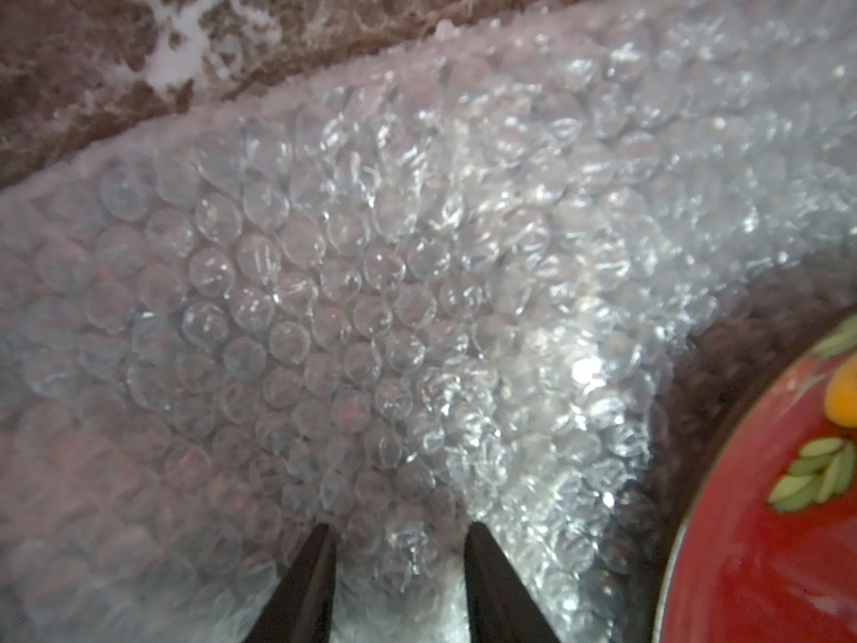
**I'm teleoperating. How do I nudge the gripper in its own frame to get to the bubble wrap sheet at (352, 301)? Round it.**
Left 1 cm, up 5 cm, forward 3 cm.

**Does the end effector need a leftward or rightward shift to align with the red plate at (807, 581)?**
Right.

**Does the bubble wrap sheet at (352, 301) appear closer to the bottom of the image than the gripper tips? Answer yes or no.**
No.

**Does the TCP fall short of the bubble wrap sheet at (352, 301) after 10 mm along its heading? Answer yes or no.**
Yes.

